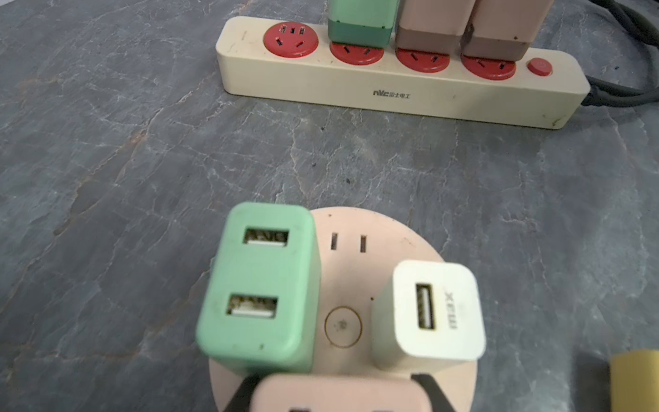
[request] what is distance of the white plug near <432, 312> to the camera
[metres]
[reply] Maybe 0.076 m.
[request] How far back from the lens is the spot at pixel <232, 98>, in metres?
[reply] It's roughly 0.226 m from the lens.
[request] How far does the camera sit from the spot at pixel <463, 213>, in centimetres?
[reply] Roughly 18.5 cm from the viewpoint.
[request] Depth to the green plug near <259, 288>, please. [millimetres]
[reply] I'd say 71 mm.
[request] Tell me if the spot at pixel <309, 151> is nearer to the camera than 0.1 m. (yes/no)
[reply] no
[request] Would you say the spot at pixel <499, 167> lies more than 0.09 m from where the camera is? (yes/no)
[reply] yes
